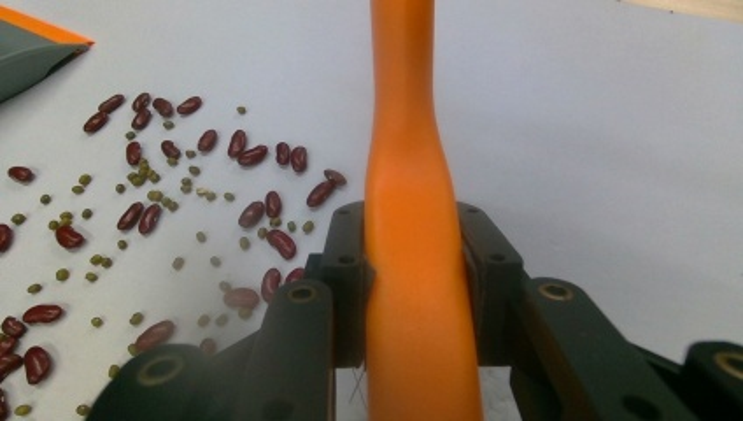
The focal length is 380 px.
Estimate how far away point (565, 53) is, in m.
0.216
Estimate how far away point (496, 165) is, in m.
0.184
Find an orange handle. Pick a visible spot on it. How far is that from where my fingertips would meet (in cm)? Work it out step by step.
Where the fingertips would meet: at (400, 232), depth ≈ 11.2 cm
Orange handle: at (409, 176), depth ≈ 9.0 cm
Ahead = object depth - fingertip depth = 9.0 - 11.2 = -2.2 cm
Right of the fingertips ≈ 0.0 cm
Down from the fingertips ≈ -1.4 cm
Distance = √(ahead² + right² + down²) = √((-2.2)² + 0.0² + (-1.4)²) = 2.6 cm
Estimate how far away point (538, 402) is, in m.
0.063
